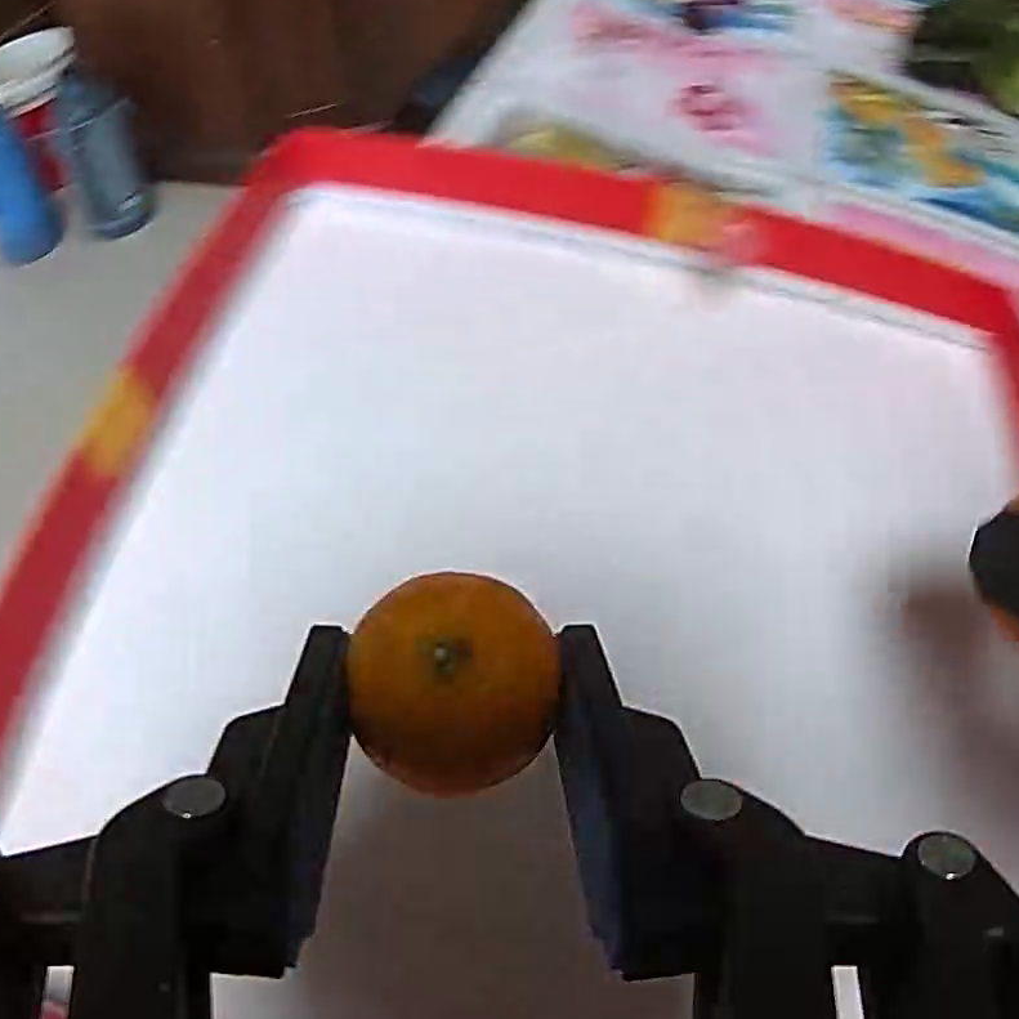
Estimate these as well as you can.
When the red-rimmed box and the bucket are compared by distance to the camera, the closer is the red-rimmed box.
The span of the orange mandarin from edge to edge is 1.2 inches.
The depth at the orange mandarin is 4.1 inches.
The segment joining the red-rimmed box at x=584, y=211 and the orange mandarin at x=455, y=682 has a length of 7.4 inches.
